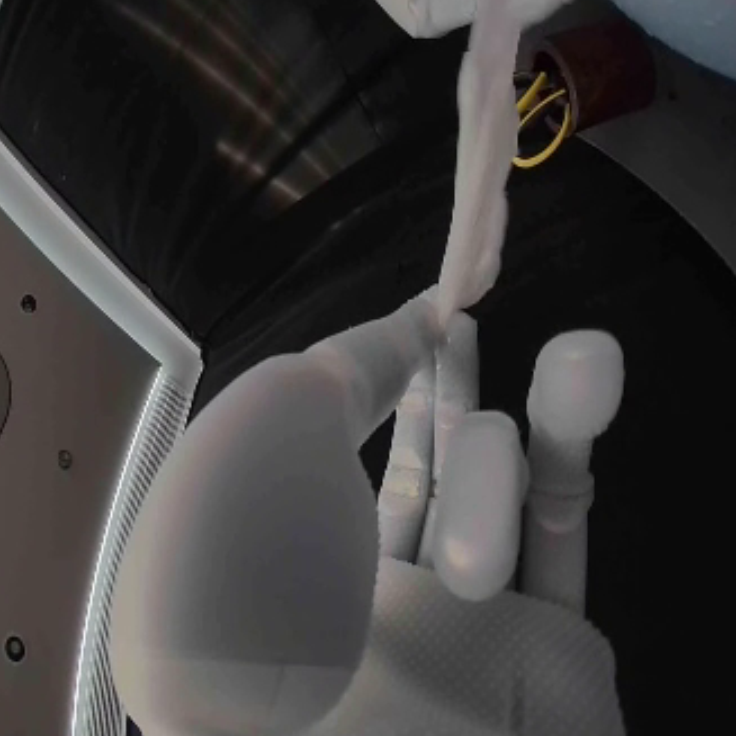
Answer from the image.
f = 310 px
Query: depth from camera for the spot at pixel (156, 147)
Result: 34.3 inches
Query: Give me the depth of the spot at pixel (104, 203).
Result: 37.3 inches
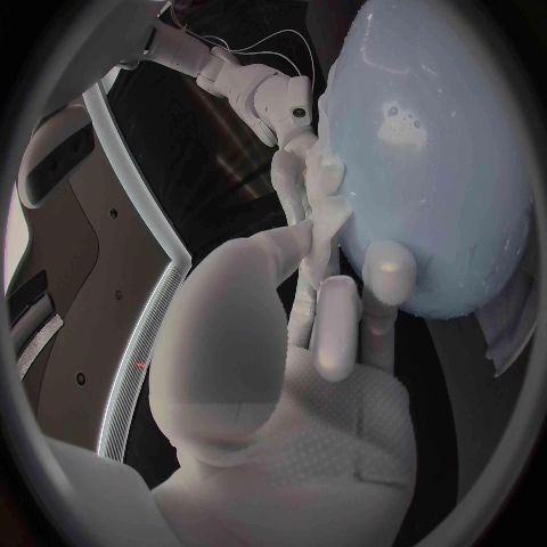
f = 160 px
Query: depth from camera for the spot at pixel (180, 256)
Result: 56.8 inches
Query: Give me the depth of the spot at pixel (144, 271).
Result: 41.5 inches
